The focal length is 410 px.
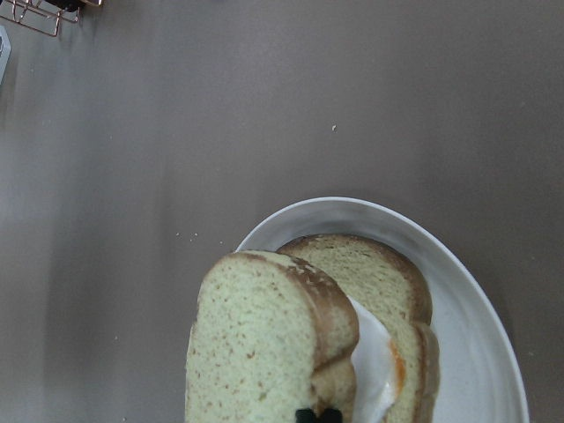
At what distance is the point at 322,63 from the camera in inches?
11.08

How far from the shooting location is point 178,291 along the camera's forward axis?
371 mm

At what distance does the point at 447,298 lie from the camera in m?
0.20

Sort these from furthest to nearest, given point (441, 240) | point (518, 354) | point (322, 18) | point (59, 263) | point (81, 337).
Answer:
1. point (59, 263)
2. point (81, 337)
3. point (322, 18)
4. point (441, 240)
5. point (518, 354)

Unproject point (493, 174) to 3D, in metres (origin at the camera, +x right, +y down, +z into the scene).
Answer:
(0.104, -0.018, 0.201)

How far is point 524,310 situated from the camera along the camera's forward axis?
0.19 m

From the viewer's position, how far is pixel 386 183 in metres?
0.24

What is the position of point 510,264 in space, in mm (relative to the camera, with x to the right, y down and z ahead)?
(107, 26, 192)

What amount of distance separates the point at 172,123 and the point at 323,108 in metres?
0.19

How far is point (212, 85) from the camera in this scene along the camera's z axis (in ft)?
1.20

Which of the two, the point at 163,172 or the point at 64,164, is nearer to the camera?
the point at 163,172

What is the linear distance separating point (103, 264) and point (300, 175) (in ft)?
1.01

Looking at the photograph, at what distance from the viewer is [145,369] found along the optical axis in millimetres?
396

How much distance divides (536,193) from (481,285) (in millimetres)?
50

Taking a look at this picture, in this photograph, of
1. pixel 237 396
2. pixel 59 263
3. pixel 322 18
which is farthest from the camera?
pixel 59 263

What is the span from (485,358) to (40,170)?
0.71 meters

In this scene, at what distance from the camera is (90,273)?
19.79 inches

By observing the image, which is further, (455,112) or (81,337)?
(81,337)

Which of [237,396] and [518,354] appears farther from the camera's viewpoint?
[518,354]

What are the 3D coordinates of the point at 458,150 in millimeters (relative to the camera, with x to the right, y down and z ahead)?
(92, -31, 213)

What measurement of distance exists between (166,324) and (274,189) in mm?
177

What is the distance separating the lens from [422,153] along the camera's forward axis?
227 mm

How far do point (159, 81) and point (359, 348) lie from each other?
1.230 ft
